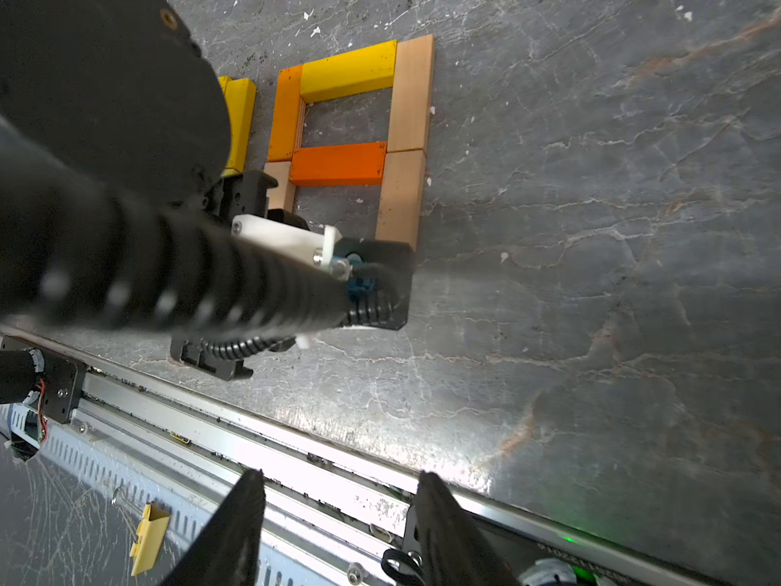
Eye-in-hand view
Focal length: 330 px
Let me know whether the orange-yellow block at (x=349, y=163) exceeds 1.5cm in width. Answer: yes
